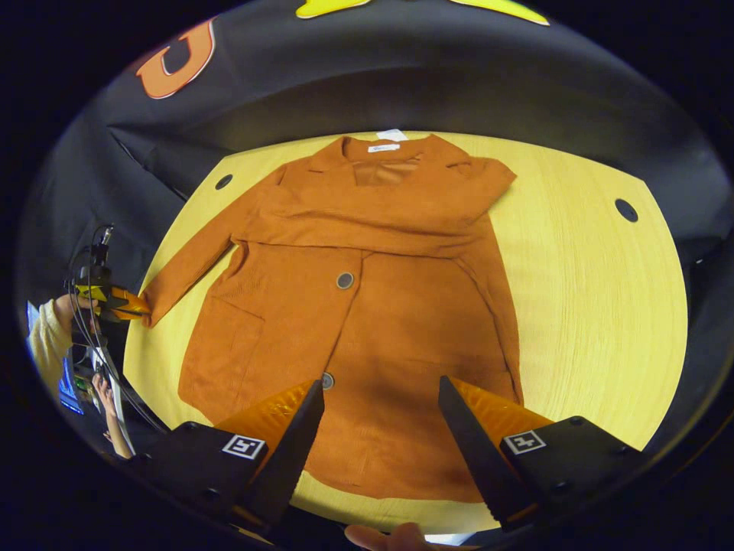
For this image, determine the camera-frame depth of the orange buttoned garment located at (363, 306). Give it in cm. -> 26.6
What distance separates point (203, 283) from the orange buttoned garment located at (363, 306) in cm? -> 29.9
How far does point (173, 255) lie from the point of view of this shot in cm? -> 41.8
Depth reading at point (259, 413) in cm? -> 9.5
